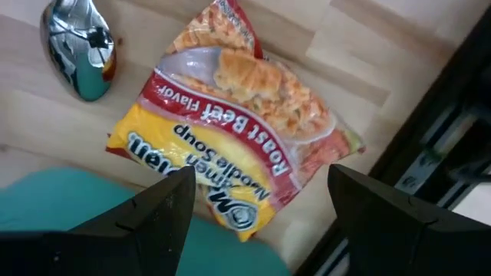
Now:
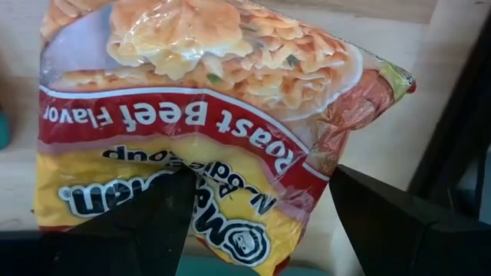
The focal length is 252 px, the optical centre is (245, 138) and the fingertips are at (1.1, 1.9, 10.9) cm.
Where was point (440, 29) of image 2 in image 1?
[387, 111]
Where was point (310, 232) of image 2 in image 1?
[275, 220]
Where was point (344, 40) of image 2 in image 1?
[329, 108]
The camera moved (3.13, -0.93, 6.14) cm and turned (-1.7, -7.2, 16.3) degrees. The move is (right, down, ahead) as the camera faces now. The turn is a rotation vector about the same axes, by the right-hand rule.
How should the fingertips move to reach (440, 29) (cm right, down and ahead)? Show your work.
In image 1: (387, 111)
Lens distortion: small
Without the rotation = (387, 111) rotated by (1.7, 7.2, -16.3) degrees = (417, 54)
Disparity in y = 54 - 29 = 25 px
Pixels from centre = 54 - 138 = -84 px
Depth = (focal length × move down - pixels from centre × move ahead) / disparity = (252 × (-0.93) - (-84) × 6.14) / 25 = (-234.36 - (-515.76)) / 25 = 281.4 / 25 = 11.3 cm
Right of the camera ≈ 8.9 cm
Down from the camera ≈ -5.0 cm
Offset = (right, down, depth) - fingertips = (8.9, -5.0, 11.3) - (1.1, 1.9, 10.9) = (7.8, -6.9, 0.4) cm
Between the fingers? no
